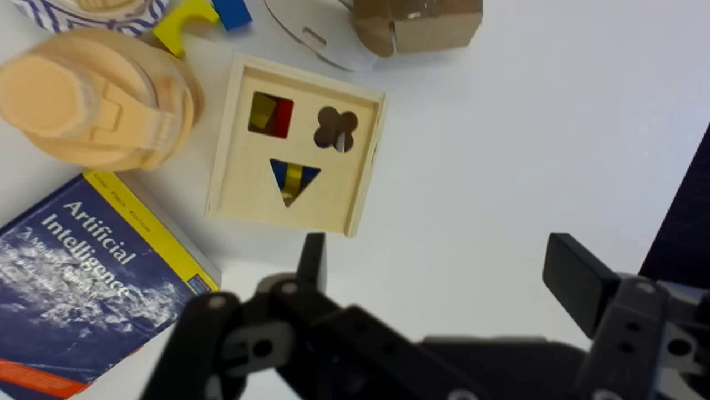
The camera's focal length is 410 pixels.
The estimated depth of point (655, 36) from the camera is 0.57 m.
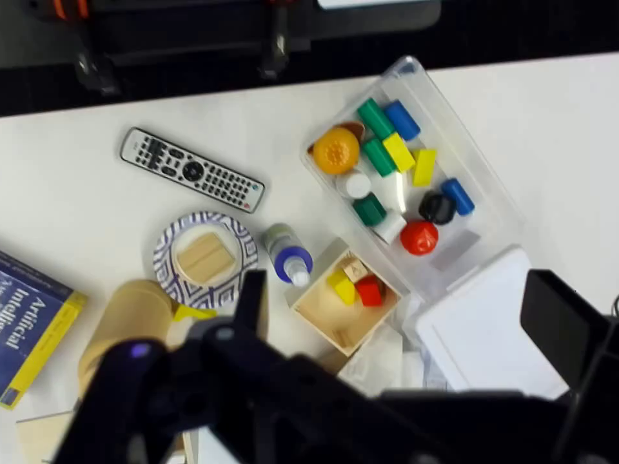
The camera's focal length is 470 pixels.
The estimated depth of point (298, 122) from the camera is 0.67 m.
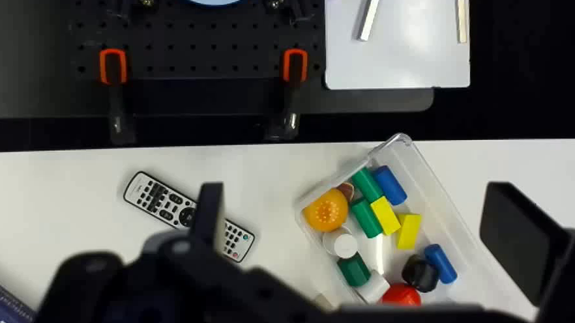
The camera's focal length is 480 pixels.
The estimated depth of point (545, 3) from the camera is 1.67 m.
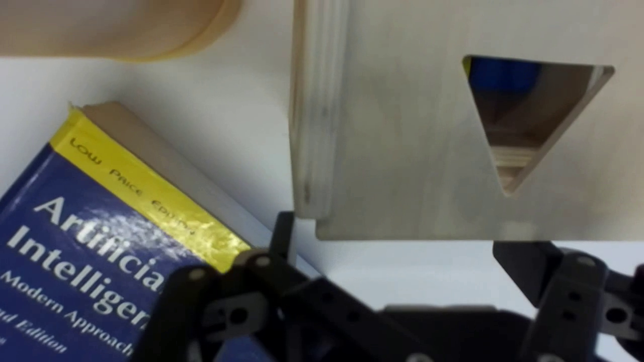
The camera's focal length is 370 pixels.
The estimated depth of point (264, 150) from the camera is 0.23 m.
